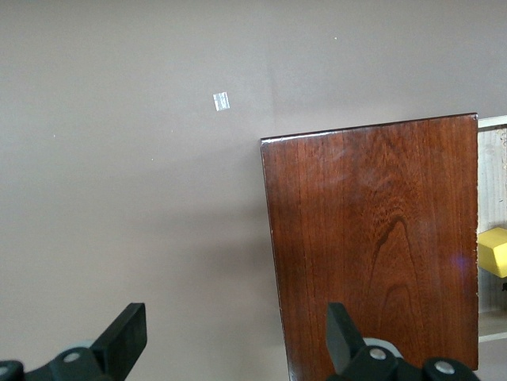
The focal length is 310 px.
Q: Measure how far the yellow block is from the gripper's fingertips. In millimeters, please. Use a full sentence.
A: Right now, the yellow block is 435 mm from the gripper tips.
